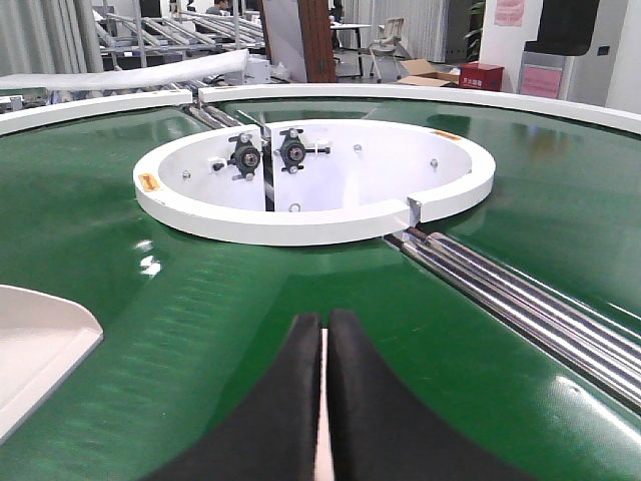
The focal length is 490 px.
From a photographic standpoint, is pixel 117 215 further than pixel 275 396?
Yes

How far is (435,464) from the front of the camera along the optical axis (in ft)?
0.214

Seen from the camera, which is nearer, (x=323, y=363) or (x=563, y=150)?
(x=323, y=363)

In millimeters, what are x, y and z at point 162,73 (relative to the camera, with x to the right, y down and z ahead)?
(-602, -575, 1901)

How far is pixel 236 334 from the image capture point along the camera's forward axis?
0.496 meters

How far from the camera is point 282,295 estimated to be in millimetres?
559

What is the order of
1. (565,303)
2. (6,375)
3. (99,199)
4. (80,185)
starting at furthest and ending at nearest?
(80,185)
(99,199)
(565,303)
(6,375)

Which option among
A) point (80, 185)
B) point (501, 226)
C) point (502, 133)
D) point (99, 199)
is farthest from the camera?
point (502, 133)

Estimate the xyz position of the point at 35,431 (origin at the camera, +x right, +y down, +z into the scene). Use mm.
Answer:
(-222, 162, 389)

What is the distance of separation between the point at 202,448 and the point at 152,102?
1548mm

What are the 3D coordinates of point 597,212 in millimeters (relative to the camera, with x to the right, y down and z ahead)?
(425, -17, 766)

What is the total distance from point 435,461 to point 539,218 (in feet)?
2.483

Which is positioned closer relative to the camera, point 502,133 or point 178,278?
point 178,278

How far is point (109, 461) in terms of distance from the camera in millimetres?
363

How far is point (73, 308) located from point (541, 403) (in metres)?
0.438

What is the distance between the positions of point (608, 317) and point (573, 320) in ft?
0.133

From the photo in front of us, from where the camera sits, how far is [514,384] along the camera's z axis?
43.0 cm

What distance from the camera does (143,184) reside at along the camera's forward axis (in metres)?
0.776

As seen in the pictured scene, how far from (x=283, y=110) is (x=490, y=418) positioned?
1.259 meters

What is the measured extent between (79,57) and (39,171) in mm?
1722

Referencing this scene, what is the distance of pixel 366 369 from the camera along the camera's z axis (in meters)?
0.093

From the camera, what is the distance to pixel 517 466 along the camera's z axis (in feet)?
1.176

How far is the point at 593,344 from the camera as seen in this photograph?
1.573 feet
